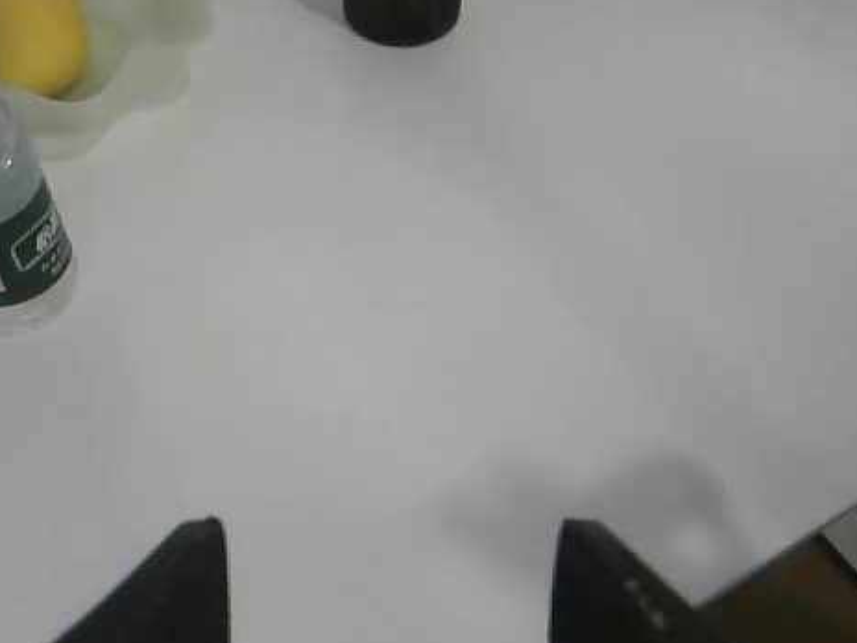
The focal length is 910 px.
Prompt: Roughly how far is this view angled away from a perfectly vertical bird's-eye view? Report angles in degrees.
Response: 37

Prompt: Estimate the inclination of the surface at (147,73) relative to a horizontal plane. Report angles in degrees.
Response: 62

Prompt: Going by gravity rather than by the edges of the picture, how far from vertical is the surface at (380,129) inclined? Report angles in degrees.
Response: 90

